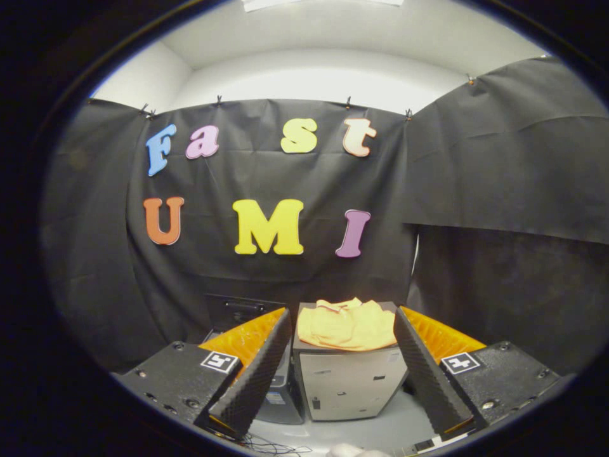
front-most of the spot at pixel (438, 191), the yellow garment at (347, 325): yellow garment at (347, 325)
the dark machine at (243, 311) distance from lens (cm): 74.6
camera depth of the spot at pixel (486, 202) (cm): 45.6
